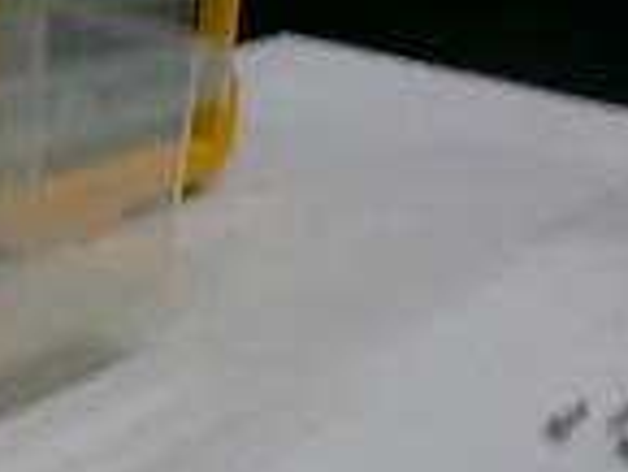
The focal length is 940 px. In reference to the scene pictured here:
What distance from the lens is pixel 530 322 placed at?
14.53 inches

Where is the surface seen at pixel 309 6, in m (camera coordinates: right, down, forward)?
(-0.009, -0.208, 0.908)

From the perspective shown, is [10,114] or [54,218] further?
[54,218]

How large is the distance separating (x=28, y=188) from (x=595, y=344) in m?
0.220

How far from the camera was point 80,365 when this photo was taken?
11.43 inches

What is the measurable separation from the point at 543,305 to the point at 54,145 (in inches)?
8.96

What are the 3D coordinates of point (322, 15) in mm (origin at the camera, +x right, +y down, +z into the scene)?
(3, -198, 901)

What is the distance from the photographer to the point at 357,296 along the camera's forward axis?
1.207ft

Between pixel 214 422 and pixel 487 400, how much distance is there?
0.090 meters

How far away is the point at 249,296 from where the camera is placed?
35.4cm

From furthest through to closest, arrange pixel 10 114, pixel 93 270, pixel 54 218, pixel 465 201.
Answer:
pixel 465 201
pixel 93 270
pixel 54 218
pixel 10 114

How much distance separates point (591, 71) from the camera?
76.8cm

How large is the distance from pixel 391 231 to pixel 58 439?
0.211m

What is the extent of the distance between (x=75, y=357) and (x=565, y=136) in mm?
386

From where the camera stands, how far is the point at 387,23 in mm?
863

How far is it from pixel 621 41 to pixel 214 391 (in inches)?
21.84

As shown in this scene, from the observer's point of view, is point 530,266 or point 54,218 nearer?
point 54,218

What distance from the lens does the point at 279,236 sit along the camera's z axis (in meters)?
0.408

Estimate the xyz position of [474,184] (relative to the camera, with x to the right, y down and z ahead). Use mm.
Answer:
(76, -24, 501)

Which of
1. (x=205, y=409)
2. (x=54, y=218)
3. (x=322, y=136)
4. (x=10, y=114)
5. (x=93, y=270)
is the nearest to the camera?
(x=10, y=114)

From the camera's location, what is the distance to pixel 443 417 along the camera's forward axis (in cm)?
30.0

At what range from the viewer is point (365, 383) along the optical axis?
31.0cm

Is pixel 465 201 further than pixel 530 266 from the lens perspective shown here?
Yes
